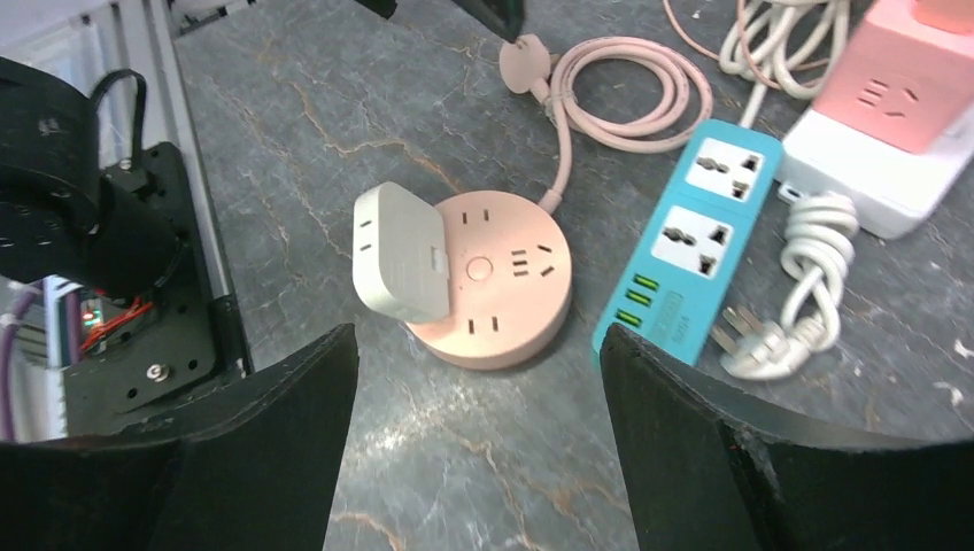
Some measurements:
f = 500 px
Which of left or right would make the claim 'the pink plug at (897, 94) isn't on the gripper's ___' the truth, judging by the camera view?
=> left
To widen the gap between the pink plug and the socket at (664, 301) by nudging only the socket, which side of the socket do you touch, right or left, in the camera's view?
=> right
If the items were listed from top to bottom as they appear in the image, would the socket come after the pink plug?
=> yes
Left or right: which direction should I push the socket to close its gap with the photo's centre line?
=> left
